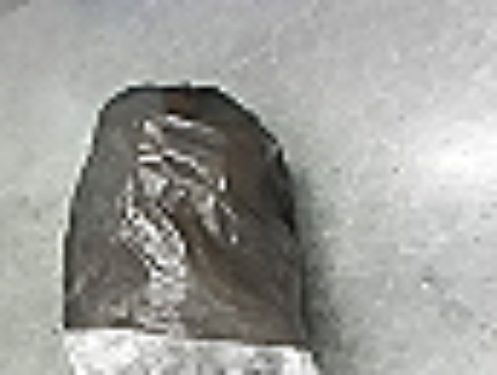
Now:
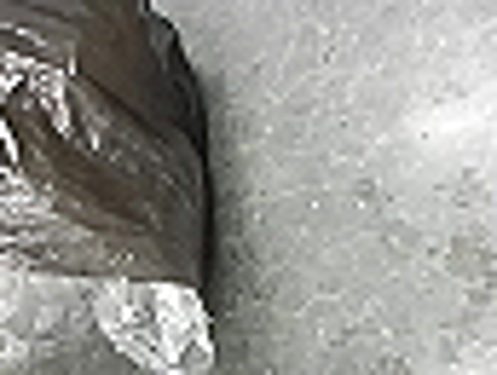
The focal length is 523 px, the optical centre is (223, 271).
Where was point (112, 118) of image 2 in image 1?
[247, 221]
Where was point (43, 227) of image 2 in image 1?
[203, 306]
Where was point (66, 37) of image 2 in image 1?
[215, 162]
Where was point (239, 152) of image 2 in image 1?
[323, 236]
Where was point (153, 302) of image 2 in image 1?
[278, 359]
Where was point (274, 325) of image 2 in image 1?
[355, 374]
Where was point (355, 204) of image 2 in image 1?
[419, 286]
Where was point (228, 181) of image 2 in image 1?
[314, 258]
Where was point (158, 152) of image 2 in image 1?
[276, 245]
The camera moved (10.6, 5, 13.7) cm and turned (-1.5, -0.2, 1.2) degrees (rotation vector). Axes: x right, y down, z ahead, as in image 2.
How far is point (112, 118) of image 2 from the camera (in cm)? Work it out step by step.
Same point in image 1: (247, 221)
Lens distortion: small
With the camera's turn undone = (247, 221) rotated by (1.5, 0.2, -1.2) degrees = (248, 207)
Shift in x = 248 - 112 = 136 px
Pixels from centre = 248 - 223 = 25 px
Depth = (focal length * move right - pixels from centre * move ahead) / shift = (523 * 10.6 - 25 * 13.7) / 136 = (5543.8 - 342.5) / 136 = 5201.3 / 136 = 38.2 cm
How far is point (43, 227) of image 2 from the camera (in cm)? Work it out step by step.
Same point in image 1: (203, 306)
Lens distortion: small
With the camera's turn undone = (203, 306) rotated by (1.5, 0.2, -1.2) degrees = (205, 293)
Shift in x = 205 - 43 = 162 px
Pixels from centre = 205 - 223 = -18 px
Depth = (focal length * move right - pixels from centre * move ahead) / shift = (523 * 10.6 - (-18) * 13.7) / 162 = (5543.8 - (-246.6)) / 162 = 5790.4 / 162 = 35.7 cm
